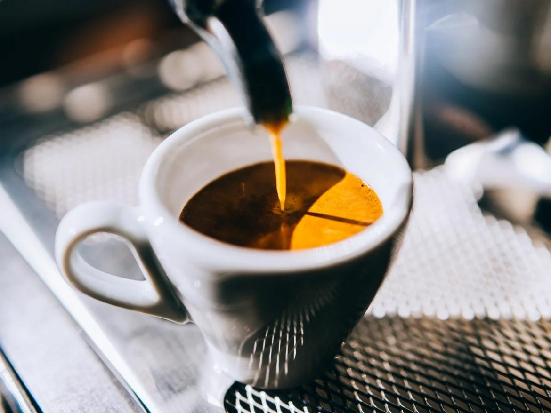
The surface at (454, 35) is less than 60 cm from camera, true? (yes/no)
yes
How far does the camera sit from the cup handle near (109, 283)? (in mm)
The depth is 195 mm.
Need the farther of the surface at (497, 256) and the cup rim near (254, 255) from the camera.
The surface at (497, 256), it's more distant.
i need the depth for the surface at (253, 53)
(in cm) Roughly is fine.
Maybe 17 cm.
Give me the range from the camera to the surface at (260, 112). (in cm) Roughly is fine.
The camera is 17 cm from the surface at (260, 112).
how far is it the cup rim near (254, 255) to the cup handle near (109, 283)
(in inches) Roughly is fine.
My estimate is 2 in.
